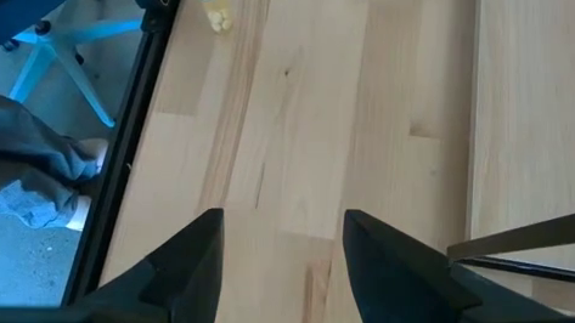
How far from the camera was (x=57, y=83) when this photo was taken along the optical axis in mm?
1236

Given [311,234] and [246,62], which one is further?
[246,62]

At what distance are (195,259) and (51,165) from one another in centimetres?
114.2

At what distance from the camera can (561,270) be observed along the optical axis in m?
0.27

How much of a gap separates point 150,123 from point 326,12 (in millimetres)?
200

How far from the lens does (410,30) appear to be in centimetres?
36.6

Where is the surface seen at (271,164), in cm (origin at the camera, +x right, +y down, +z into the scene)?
(-1.5, 0.3, 34.1)

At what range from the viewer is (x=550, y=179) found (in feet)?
0.91

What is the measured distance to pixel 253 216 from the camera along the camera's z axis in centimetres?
33.0

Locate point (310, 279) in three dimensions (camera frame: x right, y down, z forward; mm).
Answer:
(17, 94, 312)

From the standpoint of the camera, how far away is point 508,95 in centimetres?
29.5

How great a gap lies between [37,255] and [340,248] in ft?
3.83

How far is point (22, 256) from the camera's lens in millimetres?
1126

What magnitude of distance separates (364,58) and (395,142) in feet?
0.28

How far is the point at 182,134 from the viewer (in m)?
0.36

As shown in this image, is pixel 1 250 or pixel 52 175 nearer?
pixel 52 175

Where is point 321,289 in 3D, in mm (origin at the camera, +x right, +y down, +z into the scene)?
(26, 100, 309)

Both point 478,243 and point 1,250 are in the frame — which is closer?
point 478,243

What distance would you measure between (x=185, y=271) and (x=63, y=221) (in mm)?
1195

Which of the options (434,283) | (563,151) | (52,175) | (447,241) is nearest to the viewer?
(434,283)

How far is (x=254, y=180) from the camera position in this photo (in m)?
0.34

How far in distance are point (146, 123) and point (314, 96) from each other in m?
0.16

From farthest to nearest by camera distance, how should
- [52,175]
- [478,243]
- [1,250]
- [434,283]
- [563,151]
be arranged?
1. [1,250]
2. [52,175]
3. [563,151]
4. [478,243]
5. [434,283]
